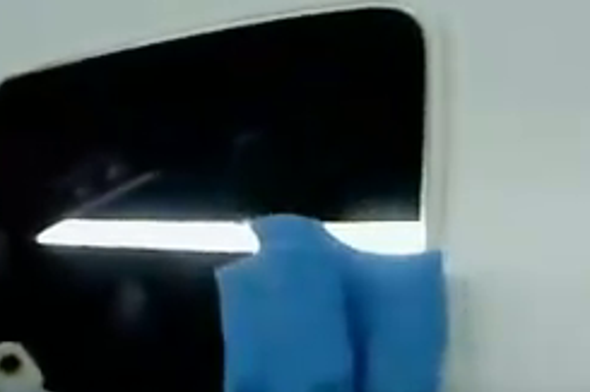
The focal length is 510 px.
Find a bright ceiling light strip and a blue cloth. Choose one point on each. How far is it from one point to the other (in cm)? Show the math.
Bright ceiling light strip: pixel (393, 236), depth: about 13.7 cm
Blue cloth: pixel (333, 325), depth: about 11.1 cm
Difference across the image: about 2.6 cm
Depth difference = 13.7 - 11.1 = 2.6 cm
Total distance = sqrt(difference across the image^2 + depth difference^2) = sqrt(2.6^2 + 2.6^2) = 3.7 cm
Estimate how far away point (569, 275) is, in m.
0.123
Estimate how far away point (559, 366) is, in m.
0.118
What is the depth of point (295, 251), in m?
0.120
